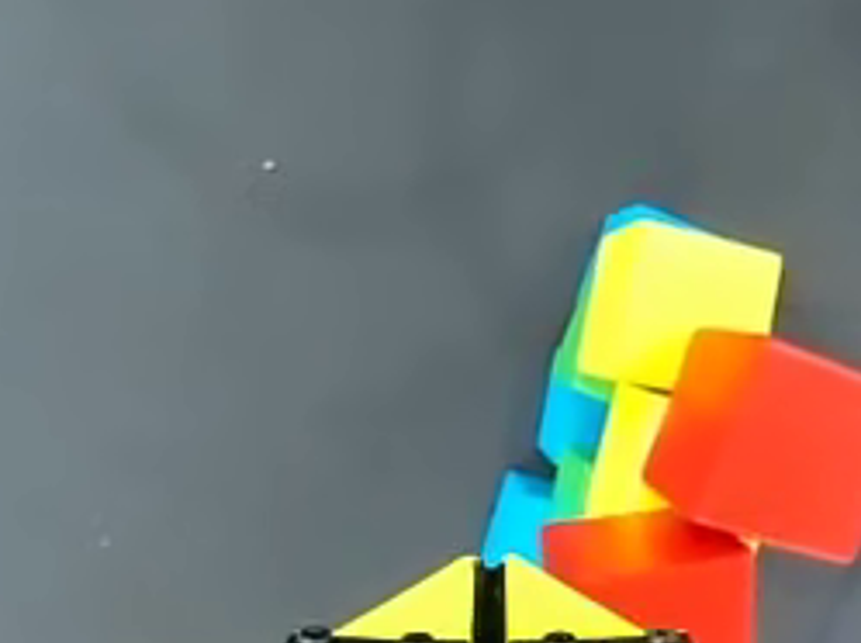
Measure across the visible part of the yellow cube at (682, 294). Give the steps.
Actual span ≈ 3.0 cm
Edge pixels: (666, 388), (694, 228)
Span in pixels = √((694 − 666)² + (388 − 228)²) = 162 px
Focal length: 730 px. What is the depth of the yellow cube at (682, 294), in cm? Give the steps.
Depth = focal length × actual span ÷ span in pixels = 730 × 3.0 ÷ 162 = 13.5 cm
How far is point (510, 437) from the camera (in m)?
0.213
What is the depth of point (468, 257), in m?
0.213
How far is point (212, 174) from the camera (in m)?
0.205
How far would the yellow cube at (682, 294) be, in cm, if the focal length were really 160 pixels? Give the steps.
Depth = focal length × actual span ÷ span in pixels = 160 × 3.0 ÷ 162 = 3.0 cm
